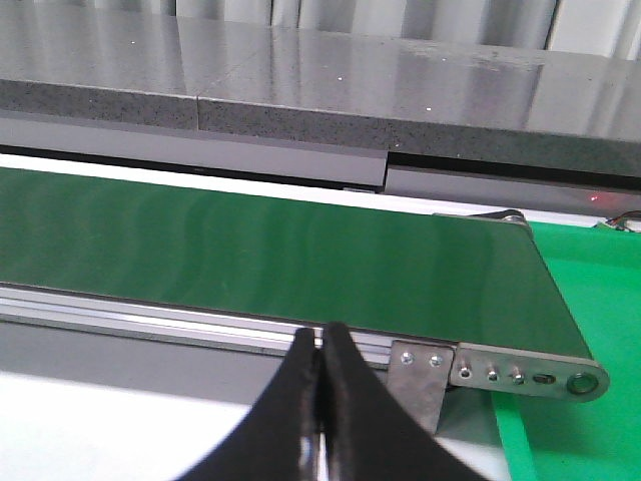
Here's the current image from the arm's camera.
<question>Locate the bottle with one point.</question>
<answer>Bottle not found</answer>
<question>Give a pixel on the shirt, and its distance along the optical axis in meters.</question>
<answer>Not in frame</answer>
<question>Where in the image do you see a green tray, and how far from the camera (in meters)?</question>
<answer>column 592, row 291, 0.45 m</answer>
